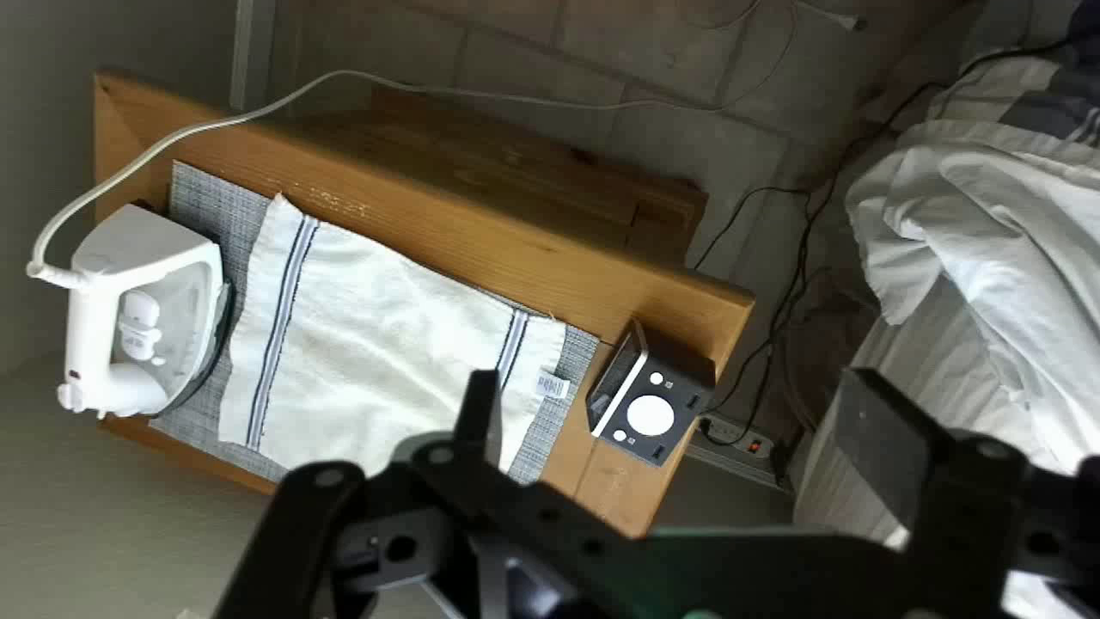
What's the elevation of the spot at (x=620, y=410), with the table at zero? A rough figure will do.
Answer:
3 inches
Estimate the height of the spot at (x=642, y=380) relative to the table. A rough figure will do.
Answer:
3 inches
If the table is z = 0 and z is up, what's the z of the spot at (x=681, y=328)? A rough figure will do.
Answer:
0 inches
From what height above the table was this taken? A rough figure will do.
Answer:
22 inches
